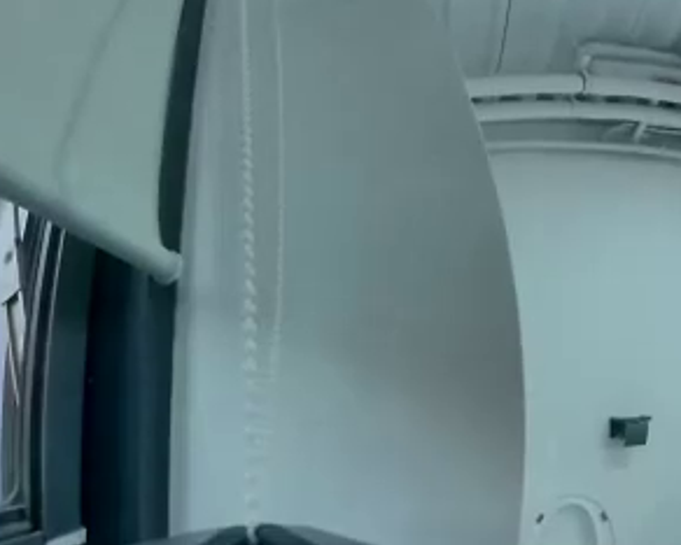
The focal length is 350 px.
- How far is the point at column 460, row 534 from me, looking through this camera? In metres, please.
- 0.170 m
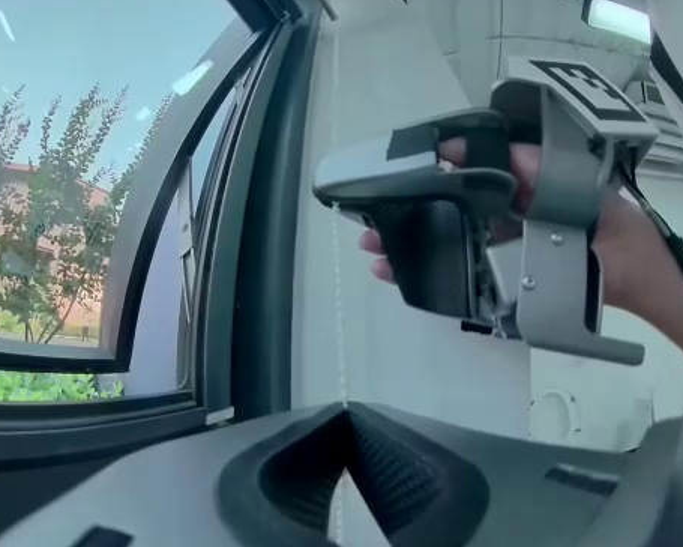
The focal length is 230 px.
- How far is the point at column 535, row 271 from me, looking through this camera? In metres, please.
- 0.075 m
